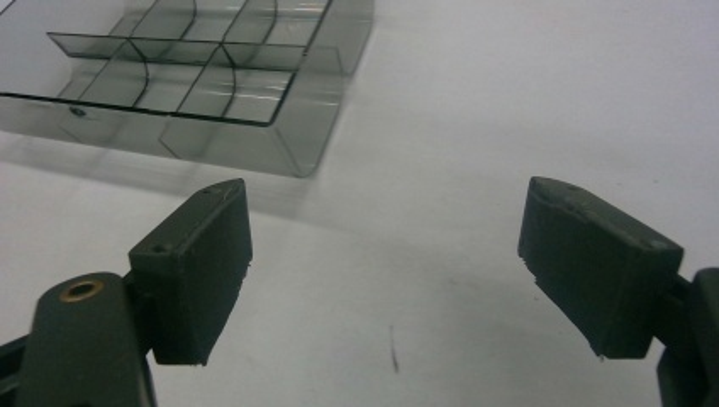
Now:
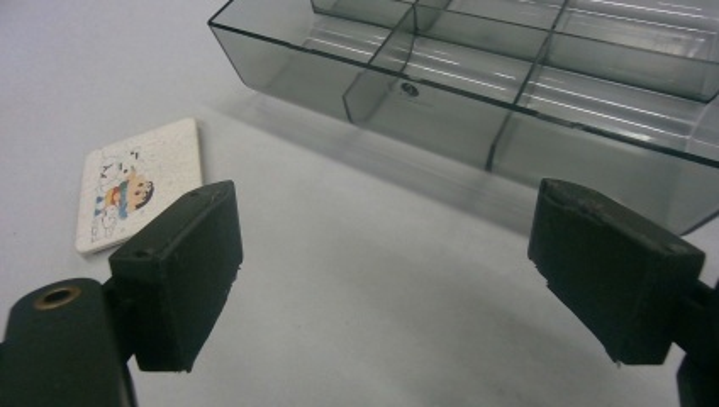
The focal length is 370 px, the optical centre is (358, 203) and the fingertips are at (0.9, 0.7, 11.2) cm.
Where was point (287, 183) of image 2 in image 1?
[44, 206]
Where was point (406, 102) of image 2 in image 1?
[85, 121]
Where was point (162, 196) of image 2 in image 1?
out of view
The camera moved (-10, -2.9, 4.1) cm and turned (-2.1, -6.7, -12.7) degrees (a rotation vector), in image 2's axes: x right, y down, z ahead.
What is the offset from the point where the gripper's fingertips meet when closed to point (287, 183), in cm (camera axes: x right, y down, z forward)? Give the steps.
Same point in image 1: (44, 206)
Lens distortion: small
Corrected for the turn = (44, 206) rotated by (2.1, 6.7, 12.7) degrees = (118, 134)
Disparity in x = 118 - 287 = -169 px
Pixels from centre = 118 - 358 = -240 px
Depth = (focal length * move right - pixels from centre * move ahead) / disparity = (370 * (-10) - (-240) * 4.1) / (-169) = (-3700 - (-984)) / (-169) = -2716 / (-169) = 16.1 cm
Right of the camera = (x - centre x) * depth / focal length = (287 - 358) * 16.1 / 370 = -3.1 cm
Down from the camera = (y - centre y) * depth / focal length = (183 - 203) * 16.1 / 370 = -0.9 cm
From the fingertips = (right, down, depth) - fingertips = (-3.1, -0.9, 16.1) - (0.9, 0.7, 11.2) = (-4.0, -1.6, 4.9) cm
Between the fingers? no
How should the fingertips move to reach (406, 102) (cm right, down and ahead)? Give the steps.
Same point in image 1: (85, 121)
Lens distortion: small
Corrected for the turn = (85, 121) rotated by (2.1, 6.7, 12.7) degrees = (168, 63)
Disparity in x = 168 - 406 = -238 px
Pixels from centre = 168 - 358 = -190 px
Depth = (focal length * move right - pixels from centre * move ahead) / disparity = (370 * (-10) - (-190) * 4.1) / (-238) = (-3700 - (-779)) / (-238) = -2921 / (-238) = 12.3 cm
Right of the camera = (x - centre x) * depth / focal length = (406 - 358) * 12.3 / 370 = 1.6 cm
Down from the camera = (y - centre y) * depth / focal length = (102 - 203) * 12.3 / 370 = -3.4 cm
From the fingertips = (right, down, depth) - fingertips = (1.6, -3.4, 12.3) - (0.9, 0.7, 11.2) = (0.7, -4.1, 1.1) cm
Between the fingers? no
